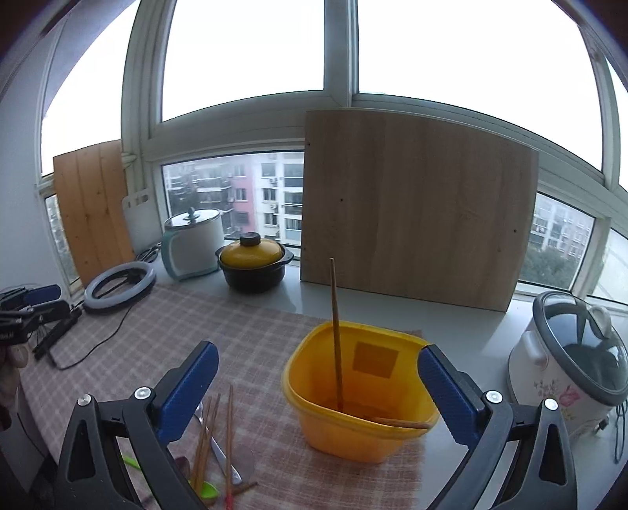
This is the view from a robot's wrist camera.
Prompt: Is the surface at (420, 244) out past 90 centimeters from the camera?
Response: no

Prompt: Determine whether the surface at (352, 255) is located at a distance greater than 40 centimeters from the camera.
Response: yes

Prompt: Give the depth of the surface at (215, 181) relative to the camera.
Response: 69.5 centimeters

Prompt: How far away from the viewer does the surface at (141, 337) sit?
Response: 38.9 centimeters

Prompt: From the camera's point of view, is the surface at (120, 207) more than 25 centimeters away?
Response: yes

